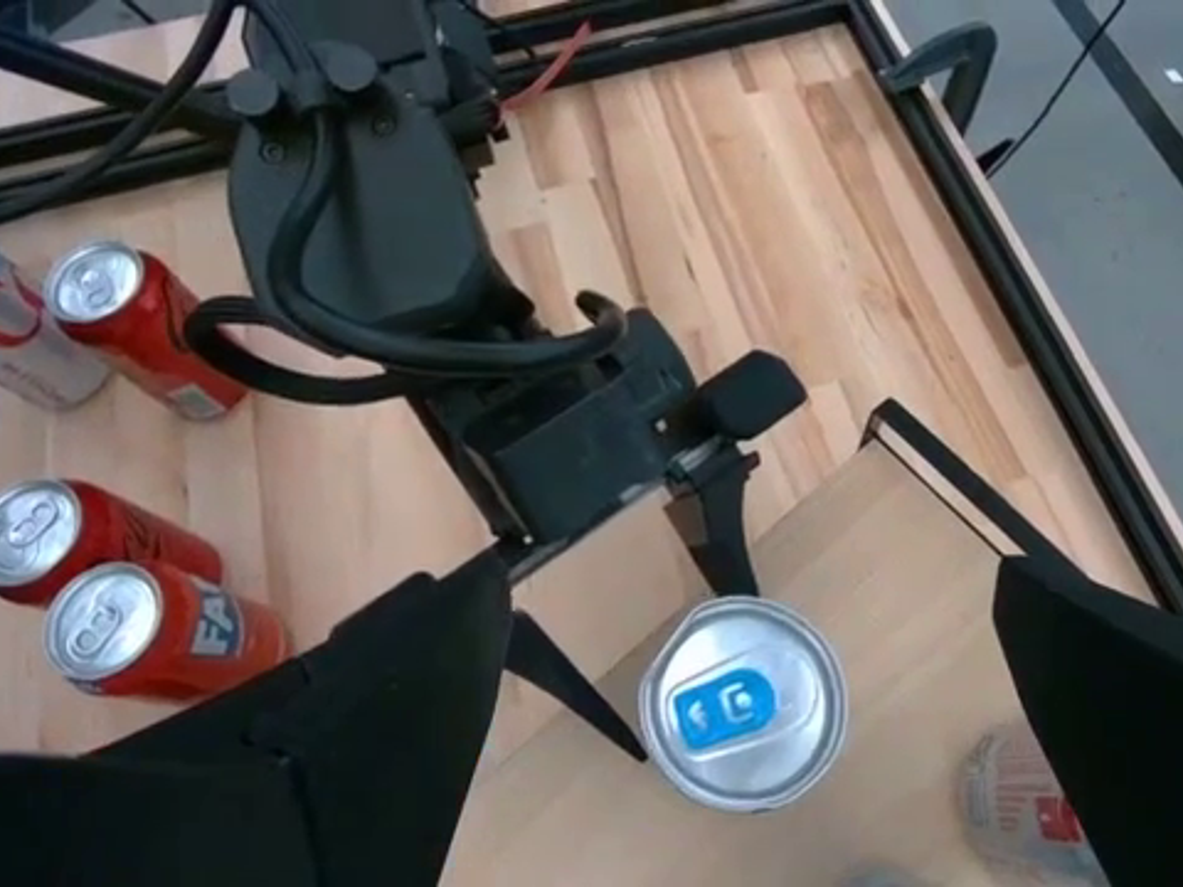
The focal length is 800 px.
Question: How wide does the red Coke can at (154,636) measure (centimeters)?
Answer: It's about 6.6 cm across.

Question: From where this photo was taken, how far away is the red Coke can at (154,636) (centimeters)?
Answer: I'd estimate 36.6 cm.

Question: Sanity check: how long is the red Coke can at (154,636) really (centimeters)?
Answer: 12.2 cm end to end.

